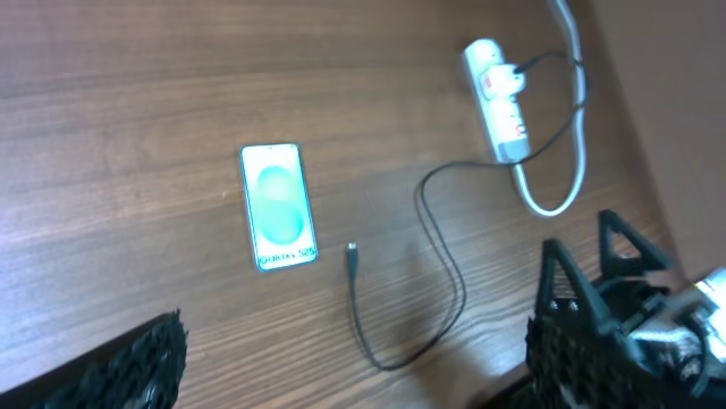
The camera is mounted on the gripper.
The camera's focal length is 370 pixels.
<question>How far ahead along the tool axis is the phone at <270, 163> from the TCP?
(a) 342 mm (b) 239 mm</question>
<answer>(a) 342 mm</answer>
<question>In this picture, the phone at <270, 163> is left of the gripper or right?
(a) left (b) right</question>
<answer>(a) left</answer>
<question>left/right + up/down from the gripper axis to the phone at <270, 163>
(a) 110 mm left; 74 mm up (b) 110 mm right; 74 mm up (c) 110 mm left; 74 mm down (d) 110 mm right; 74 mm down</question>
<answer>(c) 110 mm left; 74 mm down</answer>
